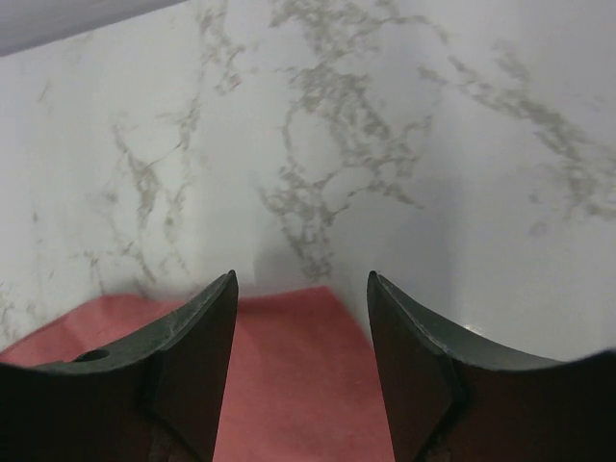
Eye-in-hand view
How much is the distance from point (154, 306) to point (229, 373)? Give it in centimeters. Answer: 4.8 centimeters
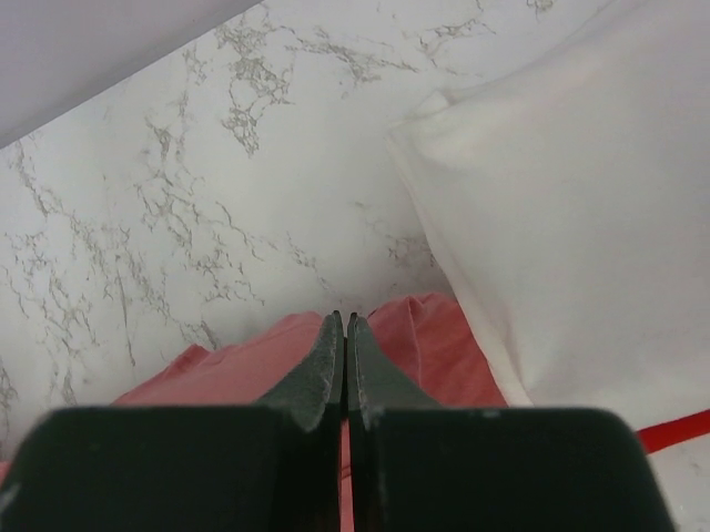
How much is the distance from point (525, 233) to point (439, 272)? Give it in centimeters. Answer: 7.2 centimeters
